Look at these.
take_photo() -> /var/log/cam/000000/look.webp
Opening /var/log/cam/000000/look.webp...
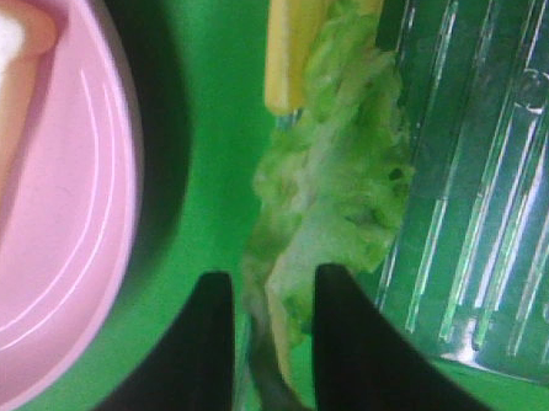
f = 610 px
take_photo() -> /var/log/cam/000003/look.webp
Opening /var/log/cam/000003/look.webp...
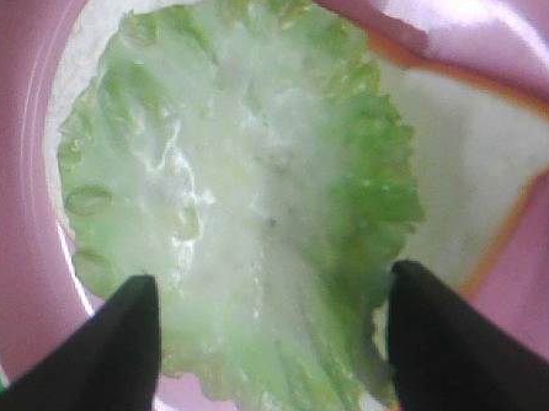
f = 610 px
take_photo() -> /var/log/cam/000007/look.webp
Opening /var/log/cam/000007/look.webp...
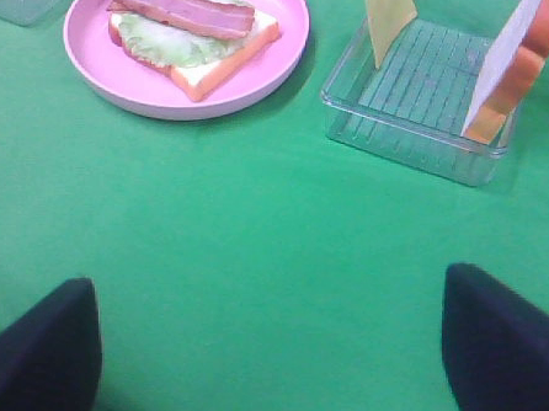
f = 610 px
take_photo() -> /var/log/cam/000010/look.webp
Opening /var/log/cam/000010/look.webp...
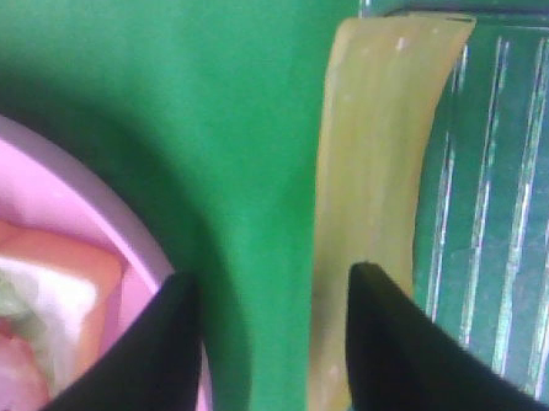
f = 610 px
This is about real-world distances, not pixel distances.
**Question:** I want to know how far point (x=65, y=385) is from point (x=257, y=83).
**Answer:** Close to 0.120 metres.

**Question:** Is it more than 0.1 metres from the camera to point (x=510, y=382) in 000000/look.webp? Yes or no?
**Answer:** Yes

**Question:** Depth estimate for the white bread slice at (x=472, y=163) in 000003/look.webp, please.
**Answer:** Somewhere near 0.145 metres.

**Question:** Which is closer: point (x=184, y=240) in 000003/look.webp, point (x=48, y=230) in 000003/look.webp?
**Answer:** It's point (x=184, y=240) in 000003/look.webp.

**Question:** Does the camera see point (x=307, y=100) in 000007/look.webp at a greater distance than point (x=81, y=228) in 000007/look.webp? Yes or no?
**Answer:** Yes

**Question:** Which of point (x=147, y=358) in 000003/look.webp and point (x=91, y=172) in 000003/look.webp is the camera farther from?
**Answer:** Point (x=91, y=172) in 000003/look.webp, I'd say.

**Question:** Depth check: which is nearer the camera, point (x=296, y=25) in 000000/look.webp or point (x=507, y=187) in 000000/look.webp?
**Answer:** Point (x=296, y=25) in 000000/look.webp is the nearer one.

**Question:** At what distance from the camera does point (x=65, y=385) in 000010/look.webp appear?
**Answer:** 0.212 metres.

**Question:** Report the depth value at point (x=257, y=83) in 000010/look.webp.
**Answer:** It's 0.196 metres away.

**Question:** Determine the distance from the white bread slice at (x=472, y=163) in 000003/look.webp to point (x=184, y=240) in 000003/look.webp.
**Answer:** My estimate is 0.075 metres.

